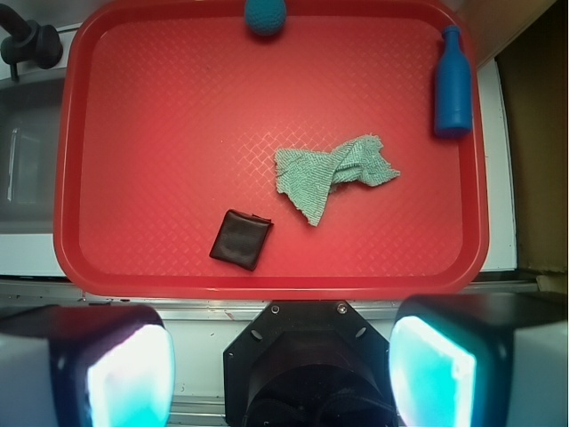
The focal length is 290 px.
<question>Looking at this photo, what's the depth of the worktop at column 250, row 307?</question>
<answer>0.283 m.</answer>
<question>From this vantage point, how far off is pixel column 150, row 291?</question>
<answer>0.270 m.</answer>
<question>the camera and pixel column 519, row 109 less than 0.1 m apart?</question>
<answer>No.</answer>
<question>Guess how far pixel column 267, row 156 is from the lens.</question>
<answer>0.290 m.</answer>
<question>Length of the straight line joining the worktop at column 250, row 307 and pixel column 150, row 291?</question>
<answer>0.095 m.</answer>
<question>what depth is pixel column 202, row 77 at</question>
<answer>0.294 m.</answer>
